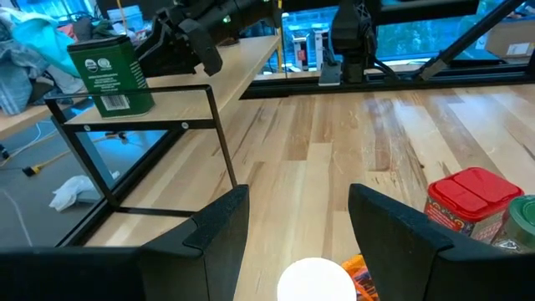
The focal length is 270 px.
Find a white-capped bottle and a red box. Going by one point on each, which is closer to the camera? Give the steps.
White-capped bottle: pixel (313, 280), depth ≈ 15.8 cm
Red box: pixel (468, 196), depth ≈ 22.8 cm
Compare the depths: 15.8 < 22.8
Closer to the camera: white-capped bottle
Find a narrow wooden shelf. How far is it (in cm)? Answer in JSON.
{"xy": [159, 117], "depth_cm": 27.7}
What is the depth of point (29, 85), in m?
0.931
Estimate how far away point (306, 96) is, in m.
0.663
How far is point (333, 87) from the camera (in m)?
0.651
